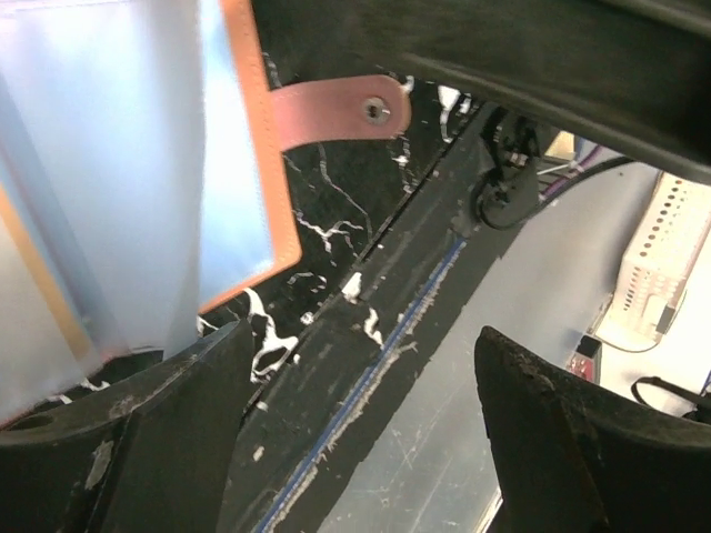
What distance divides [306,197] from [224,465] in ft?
0.365

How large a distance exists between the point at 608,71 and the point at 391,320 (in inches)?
7.99

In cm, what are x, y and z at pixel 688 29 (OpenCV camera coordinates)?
(6.0, -4.3, 8.4)

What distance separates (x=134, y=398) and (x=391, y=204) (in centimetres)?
17.8

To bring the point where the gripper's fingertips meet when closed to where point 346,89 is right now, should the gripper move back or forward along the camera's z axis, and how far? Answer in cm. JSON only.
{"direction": "forward", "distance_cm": 2.2}

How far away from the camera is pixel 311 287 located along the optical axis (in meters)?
0.221

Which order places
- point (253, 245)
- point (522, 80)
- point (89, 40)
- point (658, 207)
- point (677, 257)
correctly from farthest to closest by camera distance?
point (658, 207), point (677, 257), point (253, 245), point (89, 40), point (522, 80)

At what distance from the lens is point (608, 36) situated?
0.296 feet

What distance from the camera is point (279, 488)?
0.258 meters

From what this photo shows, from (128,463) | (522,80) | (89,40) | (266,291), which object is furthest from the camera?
(266,291)

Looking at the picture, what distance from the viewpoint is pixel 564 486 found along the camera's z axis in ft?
0.258

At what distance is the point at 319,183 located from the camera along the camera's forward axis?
20.3cm

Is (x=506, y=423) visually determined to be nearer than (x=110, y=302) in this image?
Yes

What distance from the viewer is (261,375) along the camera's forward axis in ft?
0.710

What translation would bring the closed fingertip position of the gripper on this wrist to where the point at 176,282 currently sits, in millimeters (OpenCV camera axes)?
(-59, -14, 7)

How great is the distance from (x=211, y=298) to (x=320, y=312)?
71mm

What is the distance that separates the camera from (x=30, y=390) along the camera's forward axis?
0.436ft

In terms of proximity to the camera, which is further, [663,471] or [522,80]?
[522,80]

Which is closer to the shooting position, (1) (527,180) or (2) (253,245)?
(2) (253,245)

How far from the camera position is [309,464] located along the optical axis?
267 mm

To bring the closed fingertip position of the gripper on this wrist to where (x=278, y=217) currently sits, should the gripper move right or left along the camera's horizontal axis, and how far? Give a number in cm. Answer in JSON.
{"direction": "left", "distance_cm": 3.0}

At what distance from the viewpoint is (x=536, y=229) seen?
400 mm

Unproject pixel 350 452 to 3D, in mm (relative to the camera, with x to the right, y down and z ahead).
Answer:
(-3, 115, 295)

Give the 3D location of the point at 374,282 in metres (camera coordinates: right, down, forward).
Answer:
(0.011, 0.009, 0.257)

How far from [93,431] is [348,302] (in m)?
0.183

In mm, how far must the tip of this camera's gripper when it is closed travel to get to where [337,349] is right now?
106

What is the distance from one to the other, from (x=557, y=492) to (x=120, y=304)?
12.6 cm
